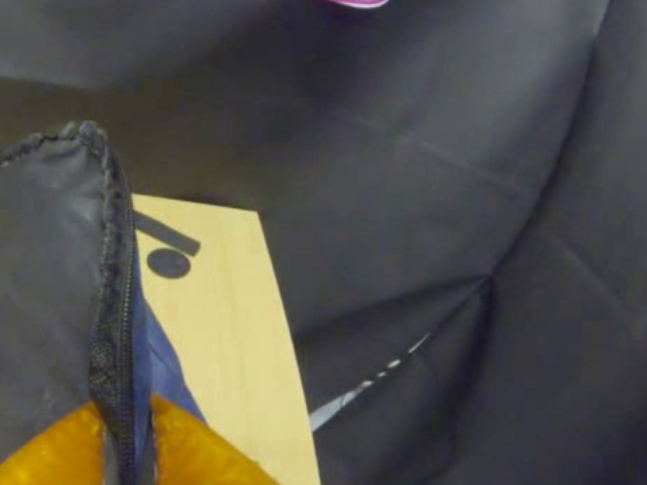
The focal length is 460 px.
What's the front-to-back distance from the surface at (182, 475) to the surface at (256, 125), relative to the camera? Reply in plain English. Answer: Looks like 477 mm.
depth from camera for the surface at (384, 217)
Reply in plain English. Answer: Around 686 mm.
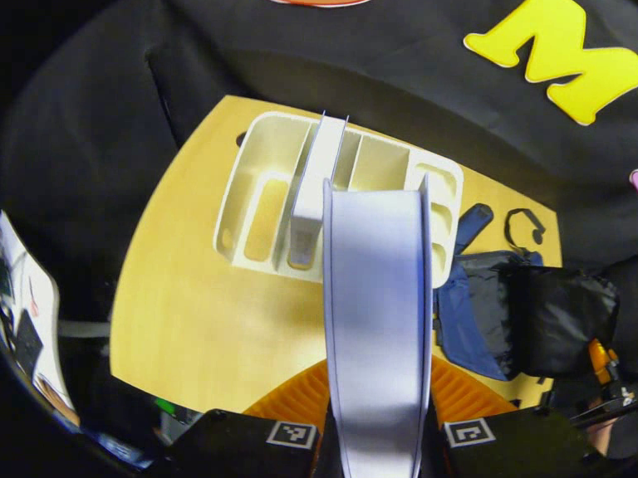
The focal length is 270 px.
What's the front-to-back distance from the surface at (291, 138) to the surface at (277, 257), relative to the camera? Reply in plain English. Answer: Looks like 62 mm.
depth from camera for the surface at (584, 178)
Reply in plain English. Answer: Around 407 mm.
